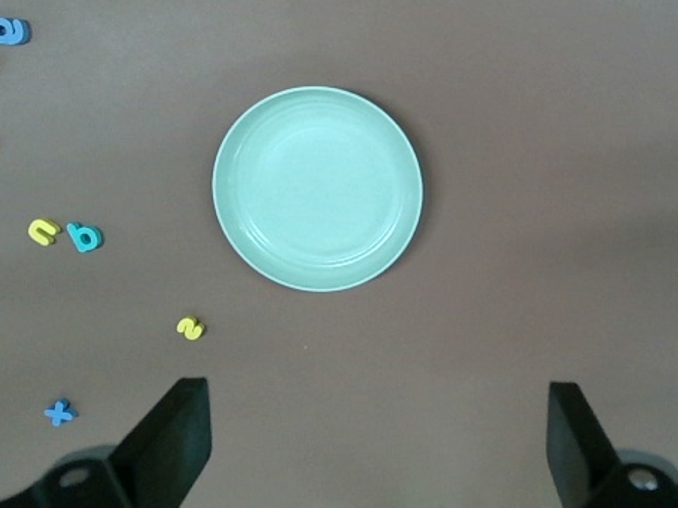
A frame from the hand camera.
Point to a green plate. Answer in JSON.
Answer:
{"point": [318, 188]}
